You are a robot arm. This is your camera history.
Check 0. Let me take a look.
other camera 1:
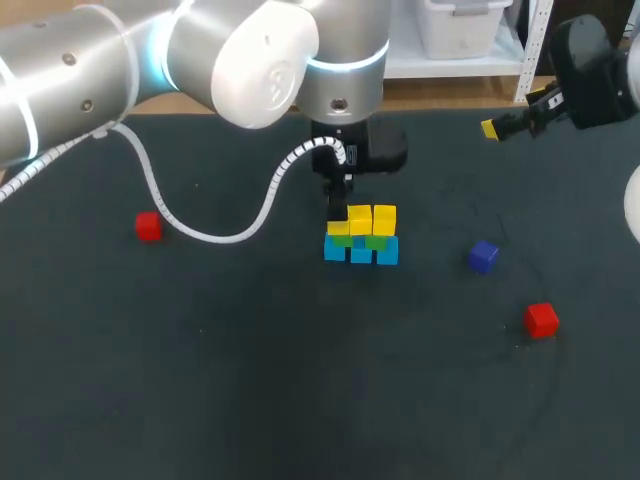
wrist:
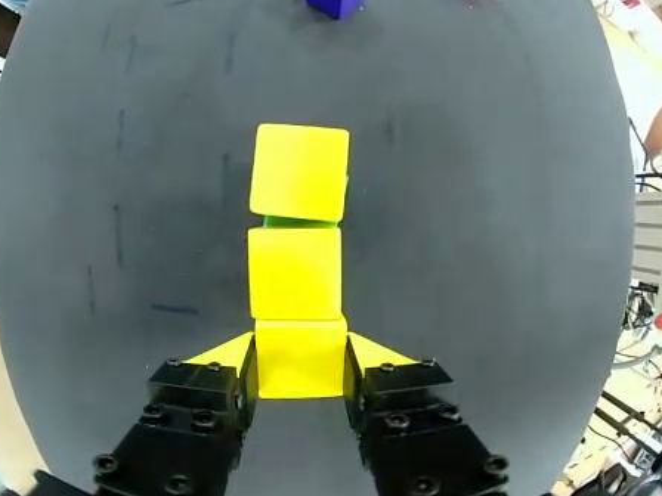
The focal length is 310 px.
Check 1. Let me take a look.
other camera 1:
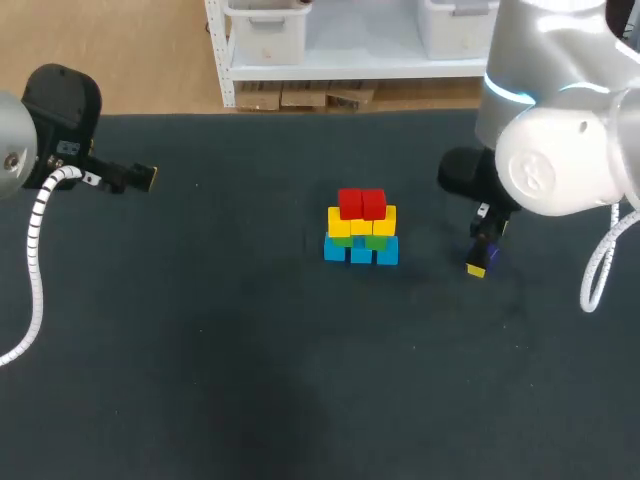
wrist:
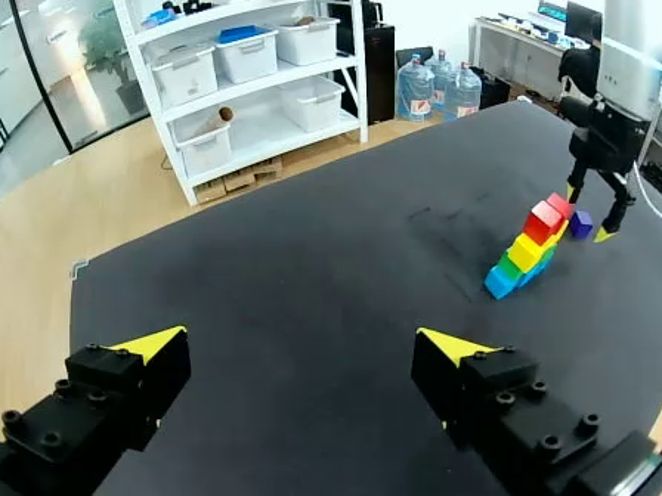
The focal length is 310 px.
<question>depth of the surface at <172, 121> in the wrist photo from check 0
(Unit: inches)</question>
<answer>6.9 inches</answer>
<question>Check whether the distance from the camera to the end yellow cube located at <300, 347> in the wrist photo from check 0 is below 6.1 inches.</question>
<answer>yep</answer>
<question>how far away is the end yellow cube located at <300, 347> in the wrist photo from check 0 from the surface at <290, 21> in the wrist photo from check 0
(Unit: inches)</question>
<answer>7.9 inches</answer>
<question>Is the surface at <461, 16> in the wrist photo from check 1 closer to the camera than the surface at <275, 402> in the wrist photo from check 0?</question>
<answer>nope</answer>
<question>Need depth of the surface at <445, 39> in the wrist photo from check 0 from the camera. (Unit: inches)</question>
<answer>6.9 inches</answer>
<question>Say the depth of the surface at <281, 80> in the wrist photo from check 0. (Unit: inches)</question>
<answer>6.9 inches</answer>
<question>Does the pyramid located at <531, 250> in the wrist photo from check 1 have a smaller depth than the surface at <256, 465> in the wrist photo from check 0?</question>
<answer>nope</answer>
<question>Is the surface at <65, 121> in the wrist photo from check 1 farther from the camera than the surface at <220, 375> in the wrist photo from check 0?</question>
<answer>yep</answer>
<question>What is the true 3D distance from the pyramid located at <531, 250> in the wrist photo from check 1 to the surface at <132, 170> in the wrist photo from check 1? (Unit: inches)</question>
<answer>91.1 inches</answer>
